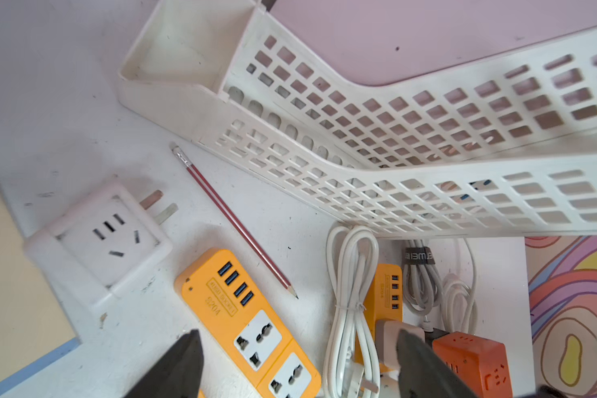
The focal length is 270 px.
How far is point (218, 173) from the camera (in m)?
0.263
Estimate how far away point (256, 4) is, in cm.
20.5
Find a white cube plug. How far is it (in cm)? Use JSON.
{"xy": [104, 239], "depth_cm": 16.2}
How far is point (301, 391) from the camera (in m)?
0.245
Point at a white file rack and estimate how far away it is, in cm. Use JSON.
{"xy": [369, 134], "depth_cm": 30.1}
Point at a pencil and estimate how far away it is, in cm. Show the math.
Position in the image: (235, 223)
Opposite edges: (172, 145), (298, 298)
Apparent size = √((298 - 172)² + (298 - 145)²) = 198 px
Actual size ≈ 18.6 cm
Distance from the camera = focal length × actual size / apparent size = 270 × 18.6 / 198 = 25.4 cm
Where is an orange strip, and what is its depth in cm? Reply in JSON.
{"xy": [247, 336], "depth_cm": 22.7}
